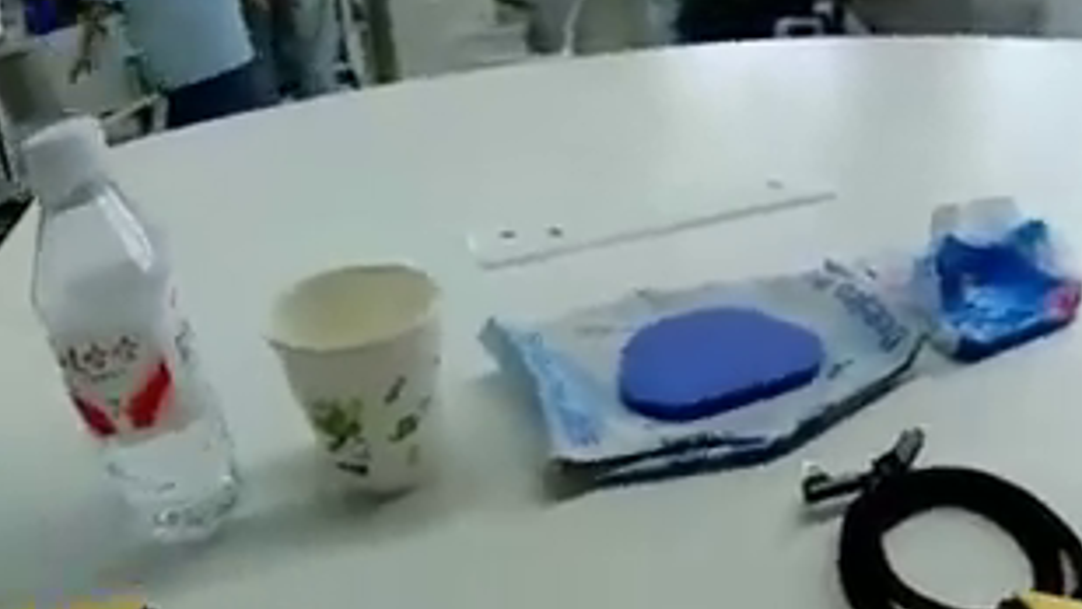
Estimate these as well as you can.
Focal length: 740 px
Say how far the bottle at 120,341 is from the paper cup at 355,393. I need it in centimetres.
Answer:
Taking depth into account, the bottle at 120,341 and the paper cup at 355,393 are 9.2 cm apart.
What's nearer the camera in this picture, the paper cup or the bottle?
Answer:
In the comparison between the paper cup and the bottle, the closer to the camera is the bottle.
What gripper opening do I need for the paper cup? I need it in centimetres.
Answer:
The span of the paper cup from edge to edge is 5.8 cm.
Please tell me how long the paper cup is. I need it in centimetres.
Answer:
From one end to the other, the paper cup is roughly 9.3 cm.
